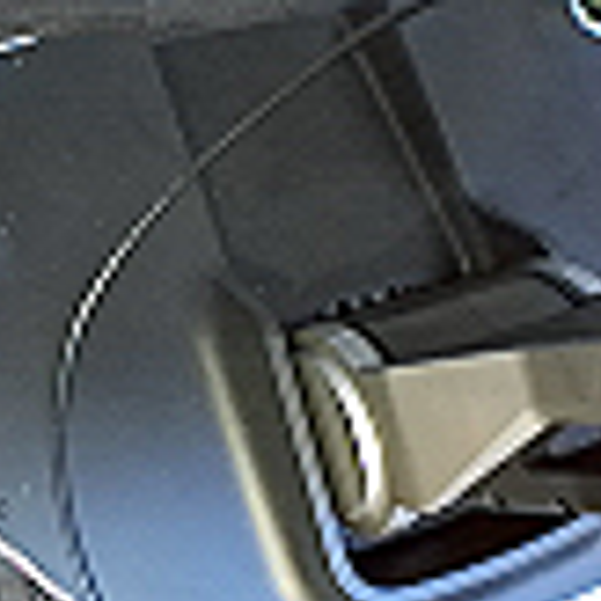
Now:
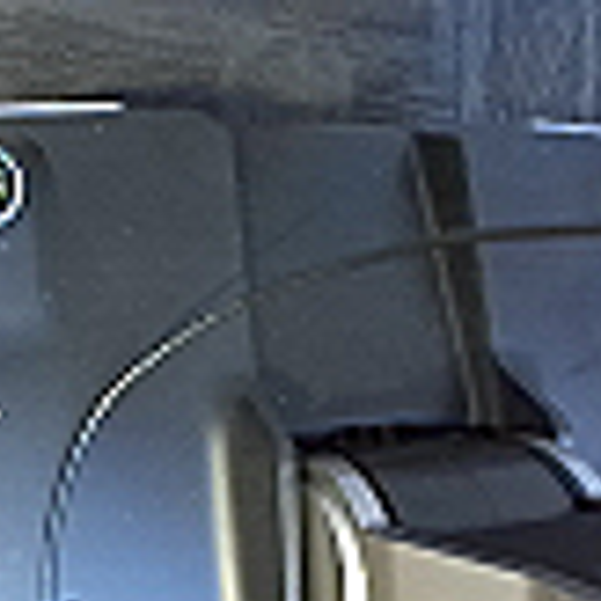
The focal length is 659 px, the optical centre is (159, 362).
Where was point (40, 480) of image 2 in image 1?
[37, 412]
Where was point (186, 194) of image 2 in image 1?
[118, 108]
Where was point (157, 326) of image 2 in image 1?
[116, 234]
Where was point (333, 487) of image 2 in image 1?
[325, 346]
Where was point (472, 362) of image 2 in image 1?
[450, 214]
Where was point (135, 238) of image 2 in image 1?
[77, 160]
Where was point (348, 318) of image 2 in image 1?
[313, 199]
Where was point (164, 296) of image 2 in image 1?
[119, 210]
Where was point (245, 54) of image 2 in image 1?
out of view
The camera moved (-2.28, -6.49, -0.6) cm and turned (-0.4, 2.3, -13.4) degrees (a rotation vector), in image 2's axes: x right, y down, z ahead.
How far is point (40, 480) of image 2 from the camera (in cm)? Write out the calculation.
Same point in image 1: (37, 412)
Lens distortion: small
Without the rotation = (37, 412) rotated by (0.4, -2.3, 13.4) degrees = (2, 375)
Parallax in y = 375 - 480 = -105 px
Pixels from centre = 375 - 362 = 13 px
Depth = (focal length * move down - pixels from centre * move ahead) / parallax = (659 * (-6.49) - 13 * (-0.6)) / (-105) = (-4276.91 - (-7.8)) / (-105) = -4269.11 / (-105) = 40.7 cm
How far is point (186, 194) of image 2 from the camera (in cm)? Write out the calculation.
Same point in image 1: (118, 108)
Lens distortion: small
Without the rotation = (118, 108) rotated by (0.4, -2.3, 13.4) degrees = (152, 97)
Parallax in y = 97 - 194 = -97 px
Pixels from centre = 97 - 362 = -265 px
Depth = (focal length * move down - pixels from centre * move ahead) / parallax = (659 * (-6.49) - (-265) * (-0.6)) / (-97) = (-4276.91 - 159) / (-97) = -4435.91 / (-97) = 45.7 cm
